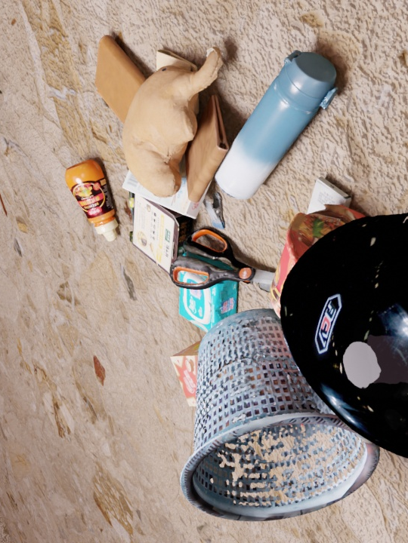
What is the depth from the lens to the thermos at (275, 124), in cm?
84.4
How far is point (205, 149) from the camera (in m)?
0.93
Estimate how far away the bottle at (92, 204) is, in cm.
123.7
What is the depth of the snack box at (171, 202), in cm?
103.7
